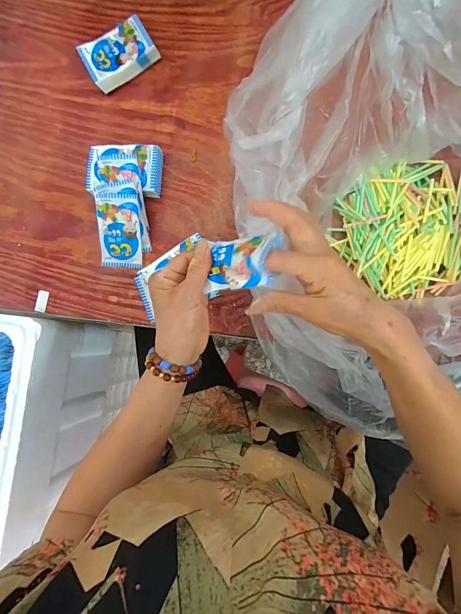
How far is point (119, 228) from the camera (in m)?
0.46
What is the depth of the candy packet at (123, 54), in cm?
49.2
